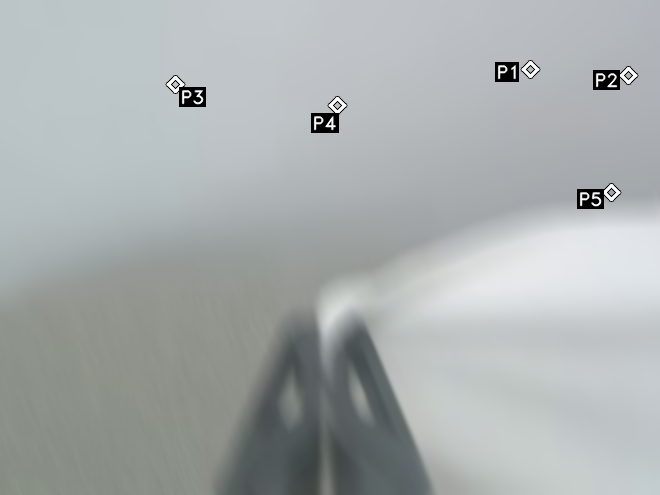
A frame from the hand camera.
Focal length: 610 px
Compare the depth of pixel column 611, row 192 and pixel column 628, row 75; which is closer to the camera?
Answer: Pixel column 628, row 75
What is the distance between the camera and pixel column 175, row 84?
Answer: Around 51.6 cm
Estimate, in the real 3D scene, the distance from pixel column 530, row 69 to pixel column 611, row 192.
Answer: Around 16.8 cm
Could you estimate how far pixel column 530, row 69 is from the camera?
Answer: Around 51.3 cm
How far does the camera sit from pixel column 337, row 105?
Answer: Around 53.1 cm
